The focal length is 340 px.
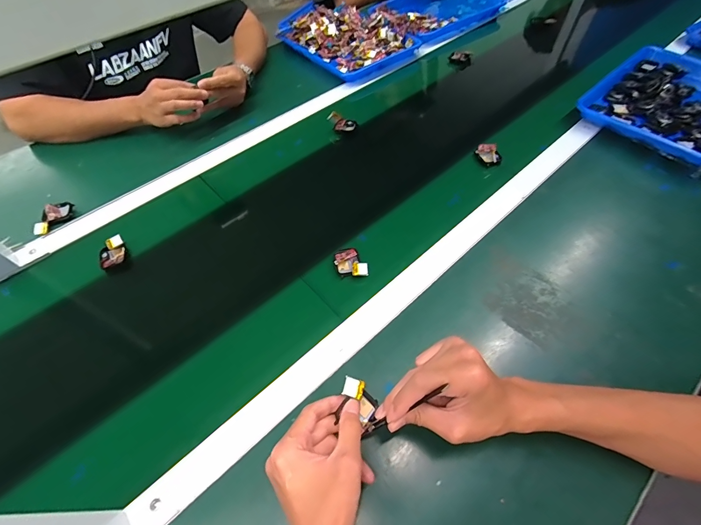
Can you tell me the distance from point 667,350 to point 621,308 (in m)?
0.064

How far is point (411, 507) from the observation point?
1.106 ft

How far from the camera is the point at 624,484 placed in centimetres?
33.4

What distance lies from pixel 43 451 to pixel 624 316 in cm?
73.5

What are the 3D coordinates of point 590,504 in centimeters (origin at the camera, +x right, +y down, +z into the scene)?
(23.3, 23.4, 33.1)

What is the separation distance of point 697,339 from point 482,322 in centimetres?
26.9

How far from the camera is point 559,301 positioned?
450 mm

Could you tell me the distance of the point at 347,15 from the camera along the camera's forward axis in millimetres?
903

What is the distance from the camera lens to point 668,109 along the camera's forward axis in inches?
24.61

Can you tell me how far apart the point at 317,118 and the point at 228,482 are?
59.7cm

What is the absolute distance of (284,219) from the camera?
885 mm

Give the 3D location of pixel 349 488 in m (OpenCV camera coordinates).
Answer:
(-0.001, 0.183, 0.276)

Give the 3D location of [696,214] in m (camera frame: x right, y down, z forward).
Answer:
(0.555, -0.077, 0.549)

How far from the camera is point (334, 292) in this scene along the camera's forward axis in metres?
0.478

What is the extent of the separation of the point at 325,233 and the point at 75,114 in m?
0.556

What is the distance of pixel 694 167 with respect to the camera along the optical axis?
1.872 ft

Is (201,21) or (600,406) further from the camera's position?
(201,21)

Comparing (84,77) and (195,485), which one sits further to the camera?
(84,77)

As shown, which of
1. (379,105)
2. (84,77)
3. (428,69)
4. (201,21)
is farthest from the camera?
(428,69)

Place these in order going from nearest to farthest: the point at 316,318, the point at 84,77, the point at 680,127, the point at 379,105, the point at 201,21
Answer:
the point at 316,318
the point at 680,127
the point at 84,77
the point at 201,21
the point at 379,105

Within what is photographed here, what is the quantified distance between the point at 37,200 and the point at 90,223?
0.117 m

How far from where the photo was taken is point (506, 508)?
0.332 metres

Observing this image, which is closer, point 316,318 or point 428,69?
point 316,318
